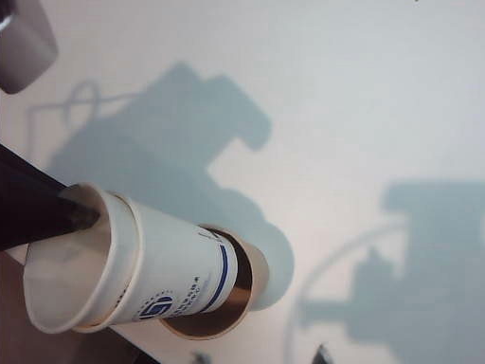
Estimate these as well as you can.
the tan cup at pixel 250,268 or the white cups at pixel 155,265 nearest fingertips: the white cups
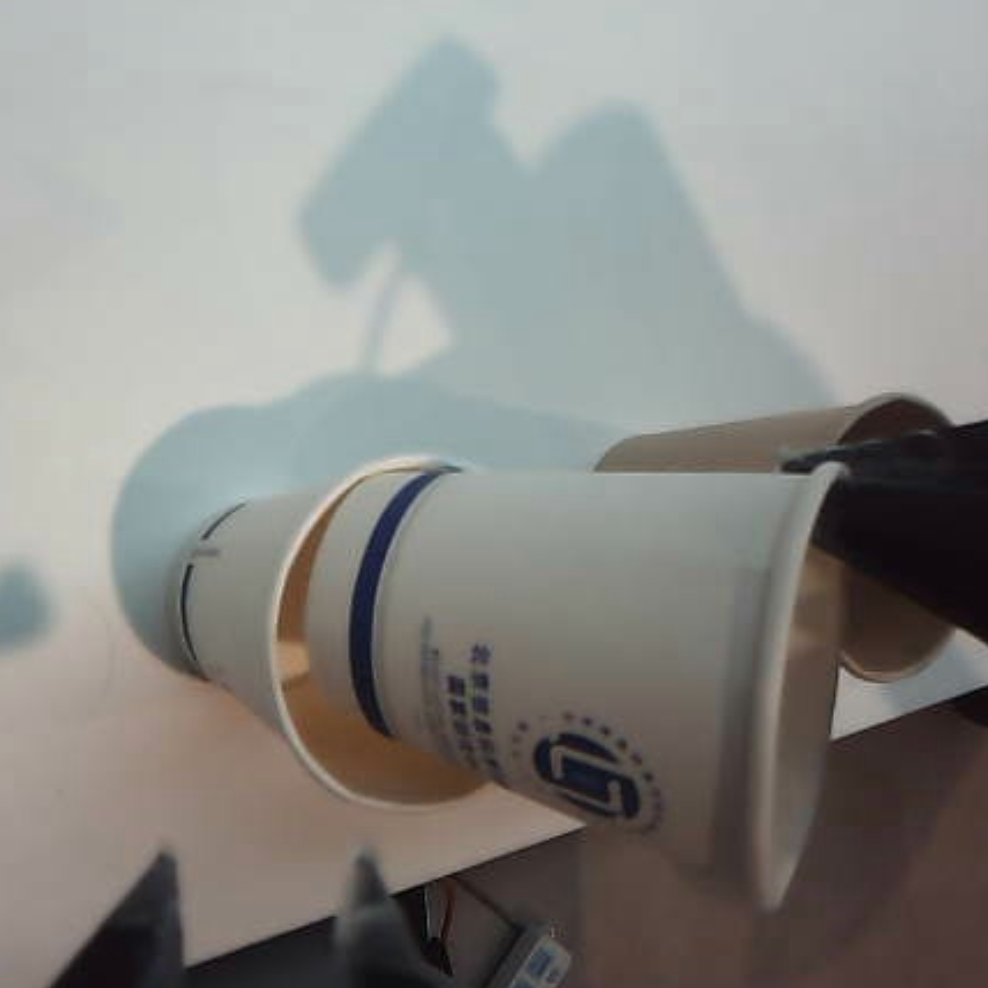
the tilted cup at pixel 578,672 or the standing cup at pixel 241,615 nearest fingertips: the tilted cup
